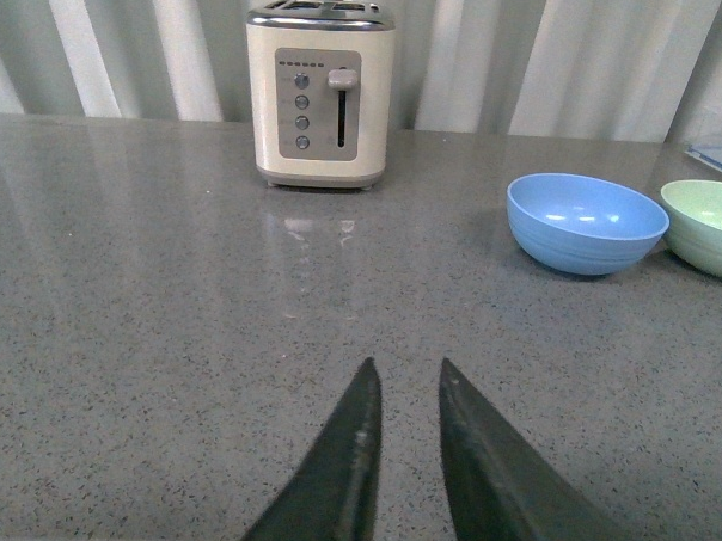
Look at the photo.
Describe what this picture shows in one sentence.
A cream toaster, a blue bowl and a pale green bowl sit on a speckled grey surface in front of a white curtain, with dark gripper fingers in the foreground.

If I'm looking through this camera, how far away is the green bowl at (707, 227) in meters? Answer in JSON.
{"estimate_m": 0.394}

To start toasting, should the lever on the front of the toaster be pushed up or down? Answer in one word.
Down

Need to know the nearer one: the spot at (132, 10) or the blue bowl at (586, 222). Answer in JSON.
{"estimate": "blue bowl at (586, 222)"}

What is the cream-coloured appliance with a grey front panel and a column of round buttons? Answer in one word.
Toaster

